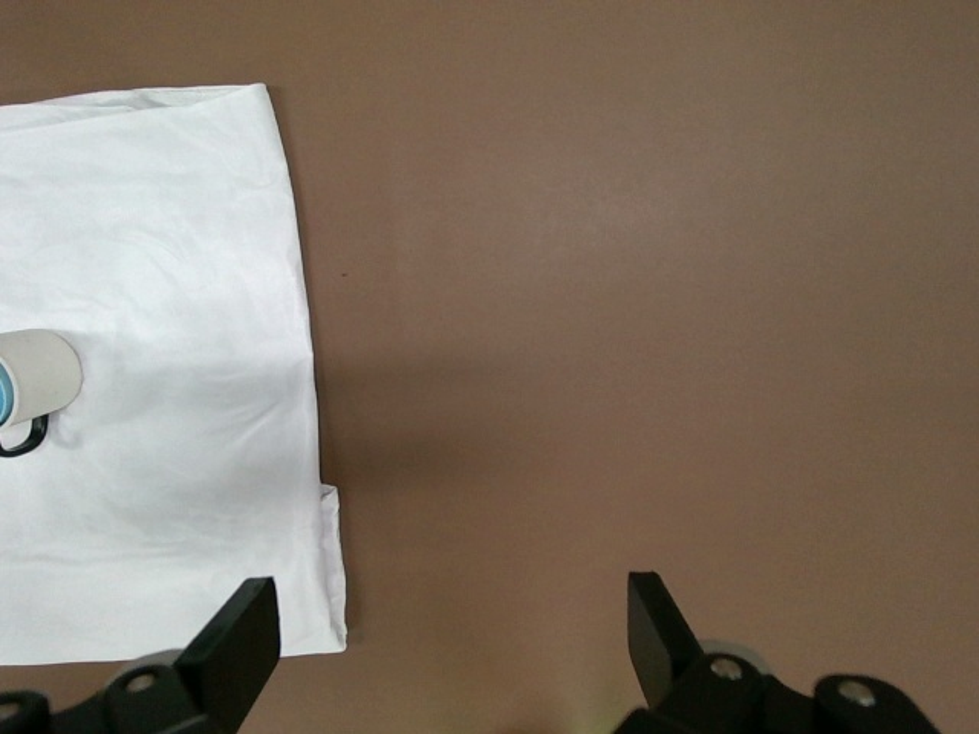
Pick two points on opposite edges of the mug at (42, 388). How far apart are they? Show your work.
True span ≈ 11.6 cm
Edge pixels: (42, 329), (42, 441)
Span in the image = 441 - 329 = 112 px
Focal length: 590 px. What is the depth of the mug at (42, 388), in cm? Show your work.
Distance = focal length · true span / span in the image = 590 · 11.6 / 112 = 61.1 cm
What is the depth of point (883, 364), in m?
0.605
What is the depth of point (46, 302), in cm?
60.7
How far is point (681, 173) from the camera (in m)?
0.582
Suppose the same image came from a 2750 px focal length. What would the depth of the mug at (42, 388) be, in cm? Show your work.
Distance = focal length · true span / span in the image = 2750 · 11.6 / 112 = 284.8 cm
